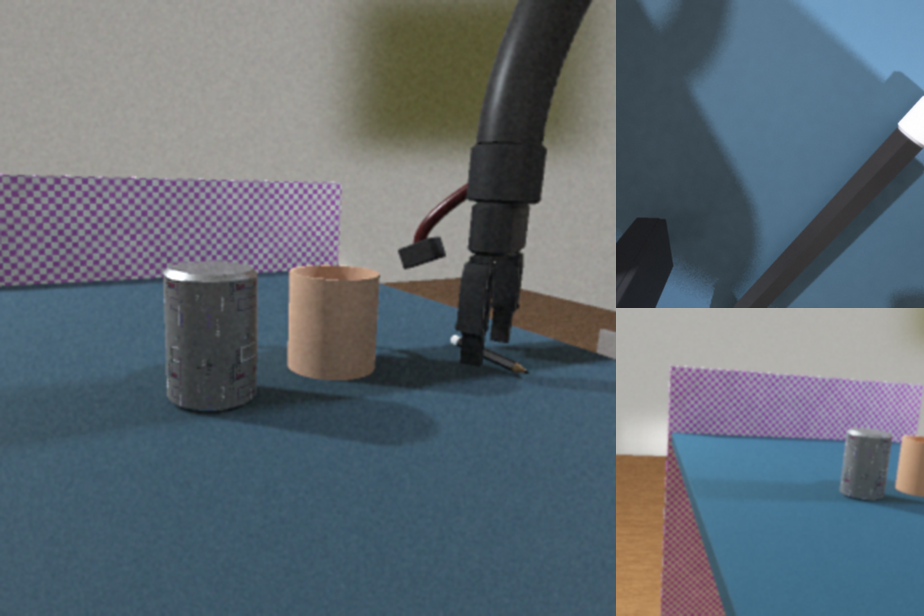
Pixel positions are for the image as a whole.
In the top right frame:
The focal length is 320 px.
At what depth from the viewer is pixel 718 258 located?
12.0 cm

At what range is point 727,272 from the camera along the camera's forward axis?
0.123 metres

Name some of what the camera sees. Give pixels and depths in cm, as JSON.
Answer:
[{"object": "pencil", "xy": [851, 199], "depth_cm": 9.6}]

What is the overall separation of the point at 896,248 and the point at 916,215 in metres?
0.015

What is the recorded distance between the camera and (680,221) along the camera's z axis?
11.4 centimetres

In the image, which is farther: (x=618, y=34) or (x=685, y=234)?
(x=685, y=234)

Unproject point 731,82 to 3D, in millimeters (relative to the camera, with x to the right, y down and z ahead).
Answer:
(-11, -21, 94)

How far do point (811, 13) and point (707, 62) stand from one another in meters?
0.032

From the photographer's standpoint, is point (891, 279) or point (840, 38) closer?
point (840, 38)

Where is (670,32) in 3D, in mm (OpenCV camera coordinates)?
(-27, -33, 89)

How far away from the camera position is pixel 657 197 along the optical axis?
0.363ft

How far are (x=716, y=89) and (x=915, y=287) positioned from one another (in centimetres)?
10.4

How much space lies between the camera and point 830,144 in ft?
0.328

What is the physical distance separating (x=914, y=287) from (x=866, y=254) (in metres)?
0.025

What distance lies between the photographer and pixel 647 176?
10.7 cm

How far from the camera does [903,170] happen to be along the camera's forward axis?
103 millimetres

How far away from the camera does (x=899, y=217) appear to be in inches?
4.32
